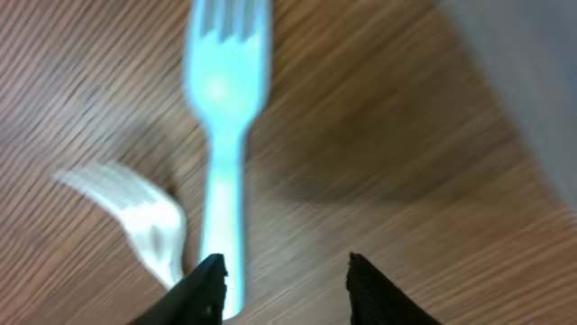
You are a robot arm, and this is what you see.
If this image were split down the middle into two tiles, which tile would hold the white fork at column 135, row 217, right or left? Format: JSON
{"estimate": "left"}
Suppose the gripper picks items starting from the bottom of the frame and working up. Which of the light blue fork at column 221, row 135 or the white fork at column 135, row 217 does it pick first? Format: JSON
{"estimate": "the white fork"}
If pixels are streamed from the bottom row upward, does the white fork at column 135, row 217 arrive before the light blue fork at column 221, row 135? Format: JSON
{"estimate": "yes"}
